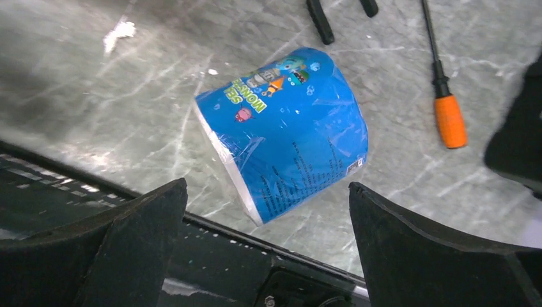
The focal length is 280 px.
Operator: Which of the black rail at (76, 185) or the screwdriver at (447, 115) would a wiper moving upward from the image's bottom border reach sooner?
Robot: The black rail.
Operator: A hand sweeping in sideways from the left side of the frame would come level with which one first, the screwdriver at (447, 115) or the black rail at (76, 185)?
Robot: The black rail.
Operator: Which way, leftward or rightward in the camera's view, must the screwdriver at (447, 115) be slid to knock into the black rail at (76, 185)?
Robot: Leftward.
